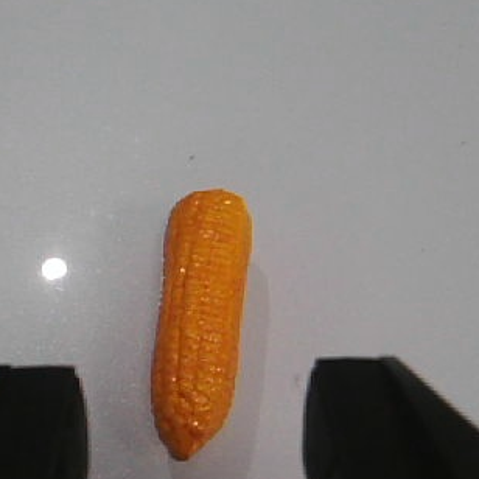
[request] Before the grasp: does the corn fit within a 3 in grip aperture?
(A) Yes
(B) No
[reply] A
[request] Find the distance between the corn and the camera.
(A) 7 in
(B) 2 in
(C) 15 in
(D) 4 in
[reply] C
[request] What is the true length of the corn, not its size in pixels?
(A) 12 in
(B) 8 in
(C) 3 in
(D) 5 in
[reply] D
